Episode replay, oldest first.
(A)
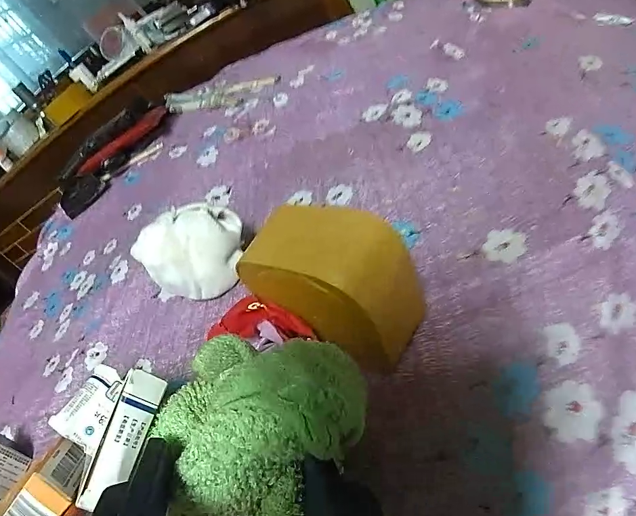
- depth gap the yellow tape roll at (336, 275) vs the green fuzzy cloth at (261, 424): 3.1 cm.
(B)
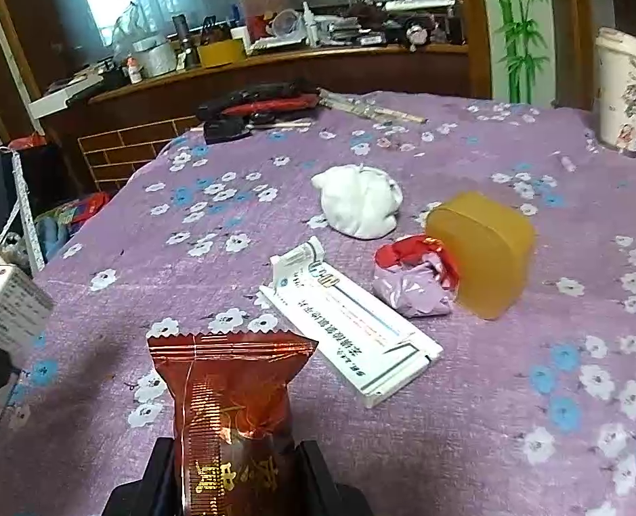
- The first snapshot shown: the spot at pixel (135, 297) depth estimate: 28.5 cm.
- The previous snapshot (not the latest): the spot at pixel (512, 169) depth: 22.5 cm.
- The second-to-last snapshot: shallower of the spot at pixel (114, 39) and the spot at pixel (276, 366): The spot at pixel (276, 366).
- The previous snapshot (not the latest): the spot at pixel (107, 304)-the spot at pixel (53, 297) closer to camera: The spot at pixel (107, 304).
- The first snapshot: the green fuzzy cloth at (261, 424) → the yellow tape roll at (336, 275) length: 5.3 cm.
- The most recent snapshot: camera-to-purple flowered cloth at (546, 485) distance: 15.2 cm.
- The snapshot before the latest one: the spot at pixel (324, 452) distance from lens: 10.5 cm.
